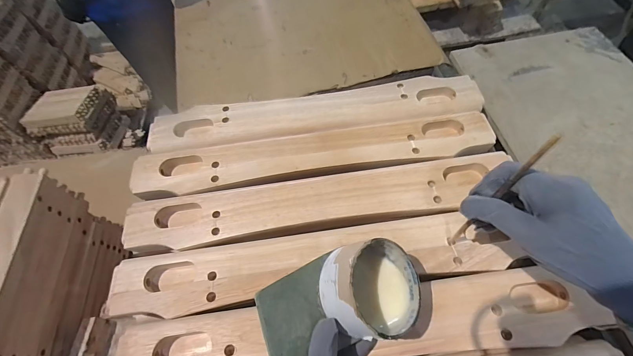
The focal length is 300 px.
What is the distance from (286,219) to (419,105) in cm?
26.2

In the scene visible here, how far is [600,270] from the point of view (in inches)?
7.80

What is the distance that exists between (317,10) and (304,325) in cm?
88.0

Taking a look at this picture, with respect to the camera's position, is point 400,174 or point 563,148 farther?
point 563,148

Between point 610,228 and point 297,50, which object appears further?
point 297,50

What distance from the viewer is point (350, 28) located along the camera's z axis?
0.821m

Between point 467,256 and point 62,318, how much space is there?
1.860 feet

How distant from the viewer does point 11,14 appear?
1595mm

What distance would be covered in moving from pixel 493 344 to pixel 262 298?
22.5cm

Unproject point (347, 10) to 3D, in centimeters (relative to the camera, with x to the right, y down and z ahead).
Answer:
(9.1, -48.9, 86.8)

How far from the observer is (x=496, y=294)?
0.306 m

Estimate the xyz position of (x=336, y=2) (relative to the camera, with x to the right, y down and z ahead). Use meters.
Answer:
(0.061, -0.526, 0.893)

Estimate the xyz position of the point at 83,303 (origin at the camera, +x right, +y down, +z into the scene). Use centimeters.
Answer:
(-37.7, 20.2, 48.3)

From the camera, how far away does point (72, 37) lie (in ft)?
6.804

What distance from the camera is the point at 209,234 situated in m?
0.355

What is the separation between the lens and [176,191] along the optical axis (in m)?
0.393

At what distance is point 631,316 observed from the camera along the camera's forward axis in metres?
0.201

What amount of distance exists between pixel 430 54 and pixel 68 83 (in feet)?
7.249

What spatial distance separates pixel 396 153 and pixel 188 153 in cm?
29.1

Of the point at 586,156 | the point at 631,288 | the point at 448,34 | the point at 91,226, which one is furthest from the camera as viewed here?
the point at 448,34

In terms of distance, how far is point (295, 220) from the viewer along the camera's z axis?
35.9 cm

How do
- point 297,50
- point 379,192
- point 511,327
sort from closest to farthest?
point 511,327 → point 379,192 → point 297,50

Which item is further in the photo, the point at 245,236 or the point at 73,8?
the point at 73,8
